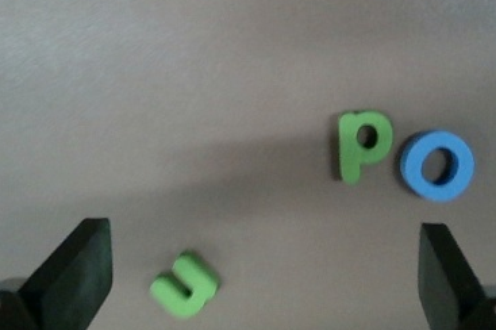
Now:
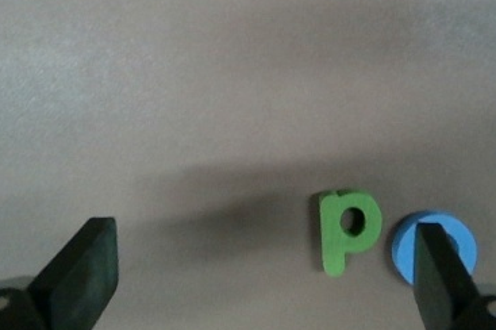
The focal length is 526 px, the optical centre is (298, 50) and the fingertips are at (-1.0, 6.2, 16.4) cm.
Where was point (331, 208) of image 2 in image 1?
[348, 125]
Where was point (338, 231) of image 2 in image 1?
[354, 145]
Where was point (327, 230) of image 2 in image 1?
[345, 144]
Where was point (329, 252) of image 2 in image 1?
[346, 163]
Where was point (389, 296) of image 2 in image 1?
[399, 205]
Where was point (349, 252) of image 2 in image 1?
[364, 163]
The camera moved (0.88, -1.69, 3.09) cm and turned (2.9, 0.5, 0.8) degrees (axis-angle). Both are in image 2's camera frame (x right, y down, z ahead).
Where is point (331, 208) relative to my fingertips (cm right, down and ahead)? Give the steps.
In image 1: (348, 125)
Lens distortion: small
Without the rotation = (348, 125) rotated by (-2.9, -0.5, -0.8) degrees = (345, 152)
Shift in y = 152 - 208 = -56 px
Pixels from centre = 152 - 50 = 102 px
Depth = (focal length × move down - pixels from centre × move ahead) / shift = (526 × (-1.69) - 102 × 3.09) / (-56) = (-888.94 - 315.18) / (-56) = -1204.12 / (-56) = 21.5 cm
Right of the camera = (x - centre x) × depth / focal length = (331 - 298) × 21.5 / 526 = 1.3 cm
Down from the camera = (y - centre y) × depth / focal length = (208 - 50) × 21.5 / 526 = 6.5 cm
Offset = (right, down, depth) - fingertips = (1.3, 6.5, 21.5) - (-1.0, 6.2, 16.4) = (2.3, 0.3, 5.1) cm
Between the fingers? no
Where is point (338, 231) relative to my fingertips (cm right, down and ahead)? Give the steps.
In image 1: (354, 145)
Lens distortion: small
Without the rotation = (354, 145) rotated by (-2.9, -0.5, -0.8) degrees = (351, 172)
Shift in y = 172 - 231 = -59 px
Pixels from centre = 172 - 50 = 122 px
Depth = (focal length × move down - pixels from centre × move ahead) / shift = (526 × (-1.69) - 122 × 3.09) / (-59) = (-888.94 - 376.98) / (-59) = -1265.92 / (-59) = 21.5 cm
Right of the camera = (x - centre x) × depth / focal length = (338 - 298) × 21.5 / 526 = 1.6 cm
Down from the camera = (y - centre y) × depth / focal length = (231 - 50) × 21.5 / 526 = 7.4 cm
Offset = (right, down, depth) - fingertips = (1.6, 7.4, 21.5) - (-1.0, 6.2, 16.4) = (2.6, 1.2, 5.1) cm
Between the fingers? no
